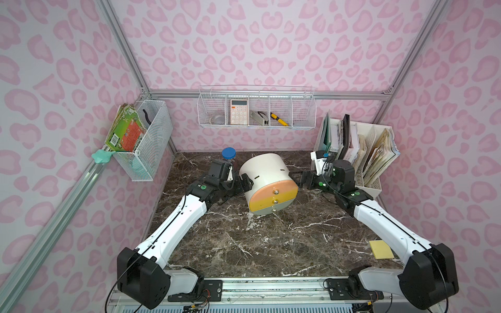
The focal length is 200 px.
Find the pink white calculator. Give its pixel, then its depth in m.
(238, 108), 0.966 m
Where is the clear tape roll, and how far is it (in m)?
(220, 119), 0.998 m
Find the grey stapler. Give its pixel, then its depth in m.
(258, 116), 1.022 m
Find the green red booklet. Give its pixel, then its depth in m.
(127, 130), 0.745 m
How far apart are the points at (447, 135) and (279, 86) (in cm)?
69.5
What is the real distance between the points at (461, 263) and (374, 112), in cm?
74.7
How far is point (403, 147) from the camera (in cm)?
92.5
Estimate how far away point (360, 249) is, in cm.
84.6
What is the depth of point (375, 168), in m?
0.941
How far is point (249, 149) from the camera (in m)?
1.252
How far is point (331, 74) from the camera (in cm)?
92.0
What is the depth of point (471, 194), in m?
0.642
